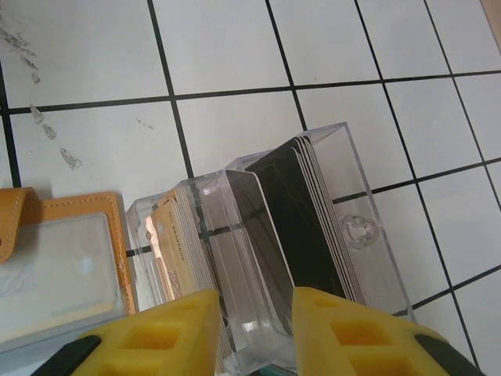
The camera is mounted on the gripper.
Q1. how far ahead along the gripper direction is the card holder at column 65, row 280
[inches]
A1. 2.3 inches

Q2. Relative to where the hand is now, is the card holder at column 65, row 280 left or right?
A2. left

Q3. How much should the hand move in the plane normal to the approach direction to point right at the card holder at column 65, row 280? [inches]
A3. 4.1 inches left, 1.8 inches down

